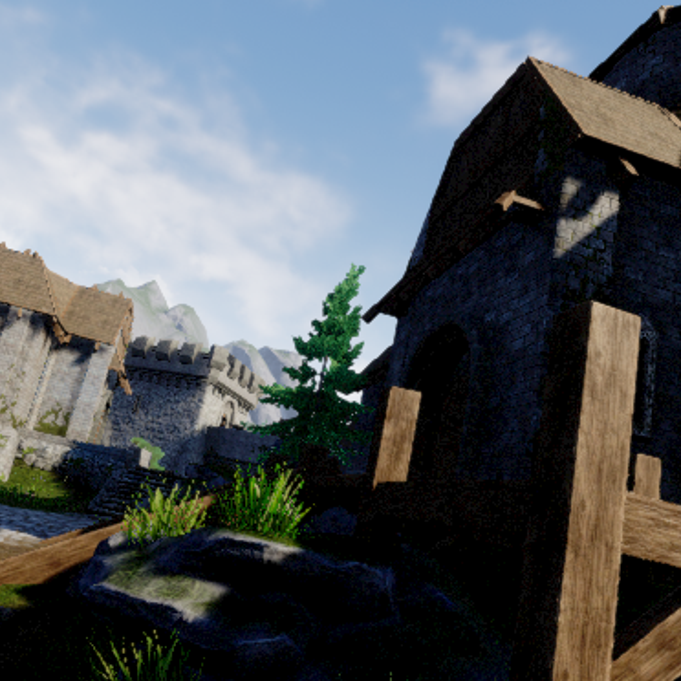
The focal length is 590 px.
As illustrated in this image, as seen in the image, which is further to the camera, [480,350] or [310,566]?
[480,350]

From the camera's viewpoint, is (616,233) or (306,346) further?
(306,346)

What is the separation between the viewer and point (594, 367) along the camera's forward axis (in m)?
3.46

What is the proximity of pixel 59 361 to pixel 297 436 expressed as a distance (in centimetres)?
1482

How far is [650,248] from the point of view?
10058 millimetres

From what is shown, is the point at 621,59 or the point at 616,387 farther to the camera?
the point at 621,59

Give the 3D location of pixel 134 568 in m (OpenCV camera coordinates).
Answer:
(-2.01, 2.22, 5.40)

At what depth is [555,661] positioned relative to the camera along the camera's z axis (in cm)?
298

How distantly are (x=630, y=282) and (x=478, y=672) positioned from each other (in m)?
7.29

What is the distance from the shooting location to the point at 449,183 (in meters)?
14.8

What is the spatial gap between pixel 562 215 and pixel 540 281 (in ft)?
3.46

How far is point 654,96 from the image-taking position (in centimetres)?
1402

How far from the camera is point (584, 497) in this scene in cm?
325

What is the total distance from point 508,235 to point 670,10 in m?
7.48

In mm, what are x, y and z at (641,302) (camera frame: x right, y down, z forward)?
(4625, -542, 9746)

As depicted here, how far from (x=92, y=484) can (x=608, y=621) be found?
24770 mm

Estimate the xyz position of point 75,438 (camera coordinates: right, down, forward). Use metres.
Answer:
(-13.48, 5.02, 28.20)

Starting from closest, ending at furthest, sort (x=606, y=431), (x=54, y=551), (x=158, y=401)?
(x=606, y=431) → (x=54, y=551) → (x=158, y=401)

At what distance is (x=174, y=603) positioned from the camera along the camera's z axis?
4806mm

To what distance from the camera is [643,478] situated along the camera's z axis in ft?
22.9

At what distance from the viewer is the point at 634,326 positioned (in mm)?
3610

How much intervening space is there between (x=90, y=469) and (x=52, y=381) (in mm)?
6620

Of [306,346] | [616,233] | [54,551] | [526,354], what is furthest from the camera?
[306,346]
